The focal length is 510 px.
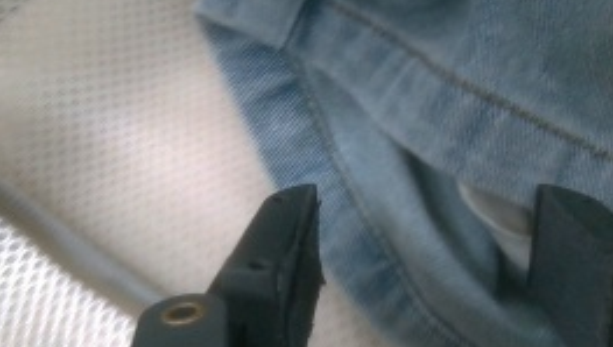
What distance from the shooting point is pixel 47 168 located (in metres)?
0.177

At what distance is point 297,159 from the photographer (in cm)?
14.4

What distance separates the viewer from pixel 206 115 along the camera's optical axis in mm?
175

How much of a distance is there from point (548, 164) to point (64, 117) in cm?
15.9

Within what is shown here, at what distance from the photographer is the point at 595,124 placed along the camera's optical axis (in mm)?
88

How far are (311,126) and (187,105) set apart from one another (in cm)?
5.4

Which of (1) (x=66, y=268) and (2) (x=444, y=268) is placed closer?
(2) (x=444, y=268)

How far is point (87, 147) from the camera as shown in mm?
178

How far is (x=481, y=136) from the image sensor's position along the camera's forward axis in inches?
3.96

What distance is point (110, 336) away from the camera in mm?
147

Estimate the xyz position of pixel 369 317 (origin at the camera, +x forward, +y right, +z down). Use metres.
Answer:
(0.119, 0.015, 0.034)

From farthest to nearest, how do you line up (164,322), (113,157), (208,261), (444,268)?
(113,157)
(208,261)
(444,268)
(164,322)

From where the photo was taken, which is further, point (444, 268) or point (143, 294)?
point (143, 294)

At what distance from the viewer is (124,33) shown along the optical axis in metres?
0.198

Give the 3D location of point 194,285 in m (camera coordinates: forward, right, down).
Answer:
(0.147, -0.031, 0.031)

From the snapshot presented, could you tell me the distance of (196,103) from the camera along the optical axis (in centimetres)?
17.8

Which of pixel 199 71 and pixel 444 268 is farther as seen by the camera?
pixel 199 71

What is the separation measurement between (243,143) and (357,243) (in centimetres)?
6.2

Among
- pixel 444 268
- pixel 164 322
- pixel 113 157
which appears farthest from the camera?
pixel 113 157

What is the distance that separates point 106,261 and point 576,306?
0.131 metres

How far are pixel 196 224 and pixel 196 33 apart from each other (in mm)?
74

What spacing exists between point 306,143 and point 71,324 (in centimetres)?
8.4

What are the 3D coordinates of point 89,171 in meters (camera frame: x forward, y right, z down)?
(0.174, -0.068, -0.001)
